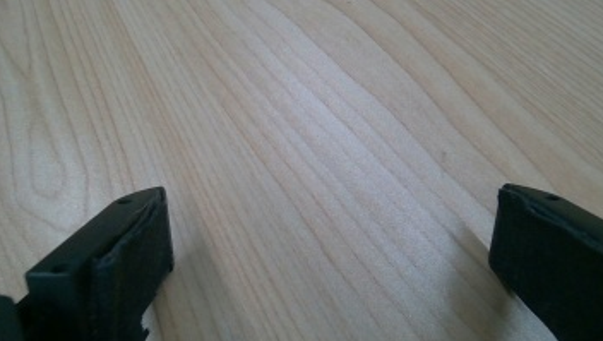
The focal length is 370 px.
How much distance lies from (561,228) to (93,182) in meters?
0.117

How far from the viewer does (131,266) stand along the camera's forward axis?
6.5 cm

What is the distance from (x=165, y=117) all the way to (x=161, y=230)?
0.174ft

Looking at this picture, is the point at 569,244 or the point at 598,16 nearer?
the point at 569,244

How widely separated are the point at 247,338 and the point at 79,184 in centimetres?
6.7

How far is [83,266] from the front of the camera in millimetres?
55

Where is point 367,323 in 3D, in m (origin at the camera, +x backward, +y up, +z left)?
(-0.092, -0.038, -0.016)

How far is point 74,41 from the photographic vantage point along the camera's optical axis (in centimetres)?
13.8

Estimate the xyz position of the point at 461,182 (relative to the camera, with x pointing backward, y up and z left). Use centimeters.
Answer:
(-11.1, -0.4, -4.8)

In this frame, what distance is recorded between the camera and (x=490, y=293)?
96mm

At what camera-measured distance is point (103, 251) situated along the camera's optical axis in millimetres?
60

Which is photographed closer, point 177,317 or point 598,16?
point 177,317

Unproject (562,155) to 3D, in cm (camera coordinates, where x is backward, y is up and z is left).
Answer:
(-11.6, 0.5, -8.1)

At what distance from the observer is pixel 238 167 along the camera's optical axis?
4.44 inches

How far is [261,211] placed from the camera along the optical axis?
10.6cm

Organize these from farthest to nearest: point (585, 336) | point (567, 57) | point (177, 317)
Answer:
point (567, 57), point (177, 317), point (585, 336)

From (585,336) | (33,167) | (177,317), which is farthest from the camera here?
(33,167)

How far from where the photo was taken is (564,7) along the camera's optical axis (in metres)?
0.150

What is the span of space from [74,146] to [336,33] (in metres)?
0.099

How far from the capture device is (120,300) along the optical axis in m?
0.061

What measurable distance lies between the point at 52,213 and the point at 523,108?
150 mm

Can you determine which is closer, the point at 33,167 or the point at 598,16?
the point at 33,167
